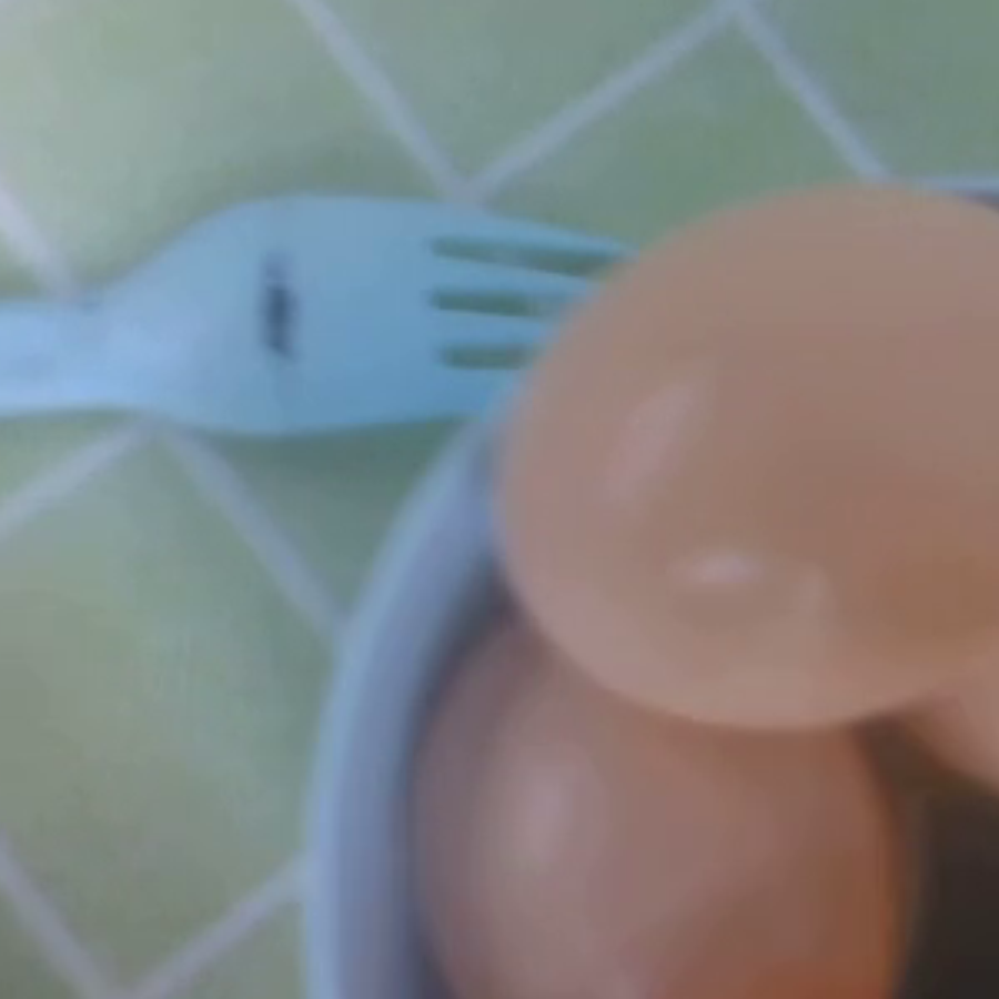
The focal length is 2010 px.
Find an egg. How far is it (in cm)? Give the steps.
Location: (814, 454)
Edges: (658, 243), (964, 663)
Size in the image = sqrt((964 - 658)**2 + (663 - 243)**2) = 520 px
True size ~ 4.3 cm
Distance = focal length * true size / size in the image = 2010 * 4.3 / 520 = 16.6 cm
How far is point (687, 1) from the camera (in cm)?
24.4
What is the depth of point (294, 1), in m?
0.238
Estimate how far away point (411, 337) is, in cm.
22.1
